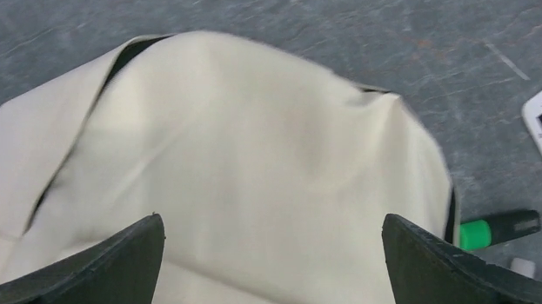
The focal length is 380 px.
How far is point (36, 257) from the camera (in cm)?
21.3
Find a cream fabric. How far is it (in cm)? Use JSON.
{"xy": [227, 139], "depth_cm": 25.3}
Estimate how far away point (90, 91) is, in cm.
23.3
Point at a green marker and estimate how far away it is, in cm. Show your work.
Location: (485, 232)
Edge pixels: (495, 215), (502, 241)
Apparent size = √((502 − 495)² + (241 − 215)²) = 27 px
Actual size ≈ 2.7 cm
Depth = focal length × actual size ÷ apparent size = 380 × 2.7 ÷ 27 = 38.0 cm
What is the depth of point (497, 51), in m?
0.395
